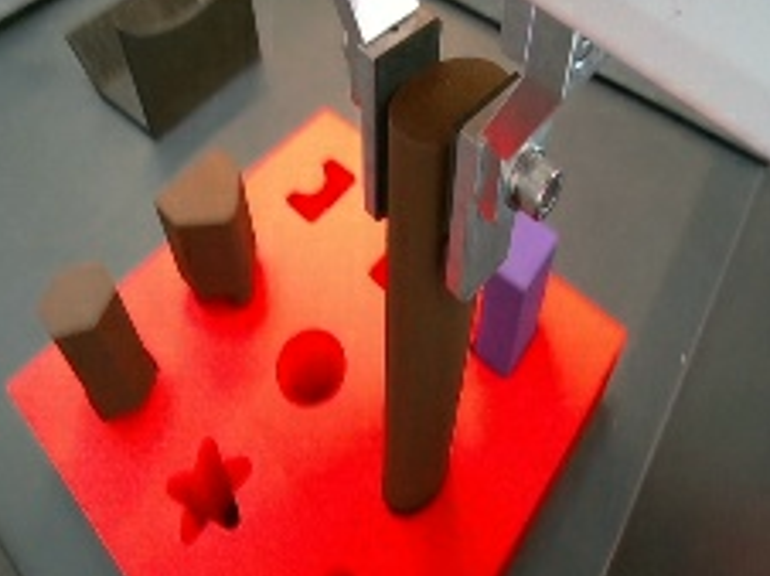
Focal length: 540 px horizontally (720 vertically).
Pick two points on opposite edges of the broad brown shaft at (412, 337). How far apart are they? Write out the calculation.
True size ~ 14.8 cm
Edges: (388, 505), (452, 63)
Size in pixels = sqrt((452 - 388)**2 + (505 - 63)**2) = 447 px
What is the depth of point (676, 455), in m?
0.281
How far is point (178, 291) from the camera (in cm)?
29.8
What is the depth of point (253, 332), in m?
0.285
